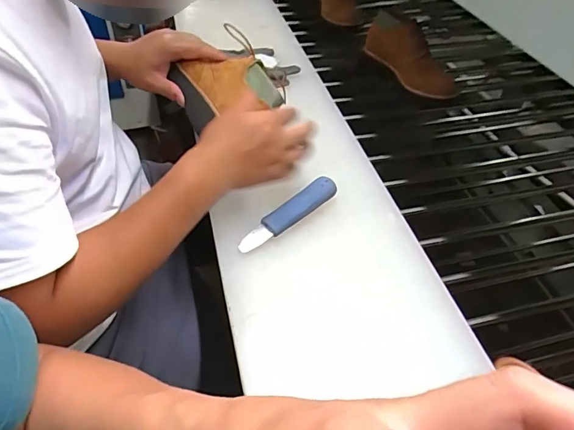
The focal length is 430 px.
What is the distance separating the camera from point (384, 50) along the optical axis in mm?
935

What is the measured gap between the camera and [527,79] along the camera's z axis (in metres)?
1.011

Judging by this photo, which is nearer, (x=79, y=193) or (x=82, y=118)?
(x=82, y=118)

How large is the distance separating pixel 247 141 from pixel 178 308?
38.2cm

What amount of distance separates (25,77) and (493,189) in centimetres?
98.0

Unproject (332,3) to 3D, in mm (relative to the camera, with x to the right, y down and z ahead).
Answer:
(118, -552, 1128)

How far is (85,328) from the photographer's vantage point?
427 mm

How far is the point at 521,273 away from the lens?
0.864m

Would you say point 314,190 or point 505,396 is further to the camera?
point 314,190

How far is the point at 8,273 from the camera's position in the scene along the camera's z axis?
1.097 feet

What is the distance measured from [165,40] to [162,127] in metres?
1.220

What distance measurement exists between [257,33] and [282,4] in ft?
1.116

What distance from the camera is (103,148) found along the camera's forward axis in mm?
541

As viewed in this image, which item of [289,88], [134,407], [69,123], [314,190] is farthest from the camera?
[289,88]

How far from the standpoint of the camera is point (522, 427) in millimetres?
147

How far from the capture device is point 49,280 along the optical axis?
35.7 cm

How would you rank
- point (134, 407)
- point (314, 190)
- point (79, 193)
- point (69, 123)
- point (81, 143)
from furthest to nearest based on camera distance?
point (314, 190)
point (79, 193)
point (81, 143)
point (69, 123)
point (134, 407)

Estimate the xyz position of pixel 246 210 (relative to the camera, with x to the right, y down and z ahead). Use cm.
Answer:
(-4.8, -0.5, 50.0)

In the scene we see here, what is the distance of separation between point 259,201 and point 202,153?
9.2cm

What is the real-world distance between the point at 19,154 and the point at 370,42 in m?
0.776

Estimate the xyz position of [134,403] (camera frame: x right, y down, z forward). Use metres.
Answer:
(-0.094, 0.116, 0.265)

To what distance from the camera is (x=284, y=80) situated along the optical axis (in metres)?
0.744

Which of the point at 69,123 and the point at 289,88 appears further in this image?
the point at 289,88
